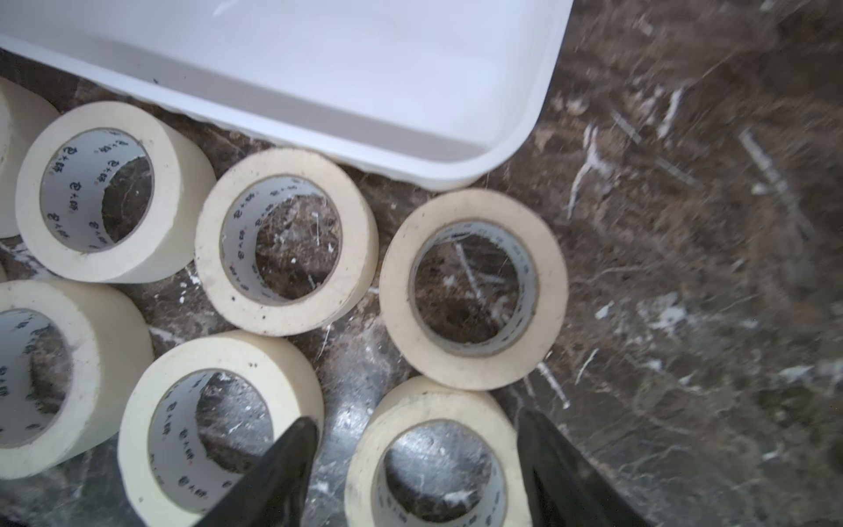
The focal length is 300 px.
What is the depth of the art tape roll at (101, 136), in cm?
18.7
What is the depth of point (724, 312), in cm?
21.2
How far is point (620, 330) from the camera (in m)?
0.213
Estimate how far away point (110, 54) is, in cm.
23.4
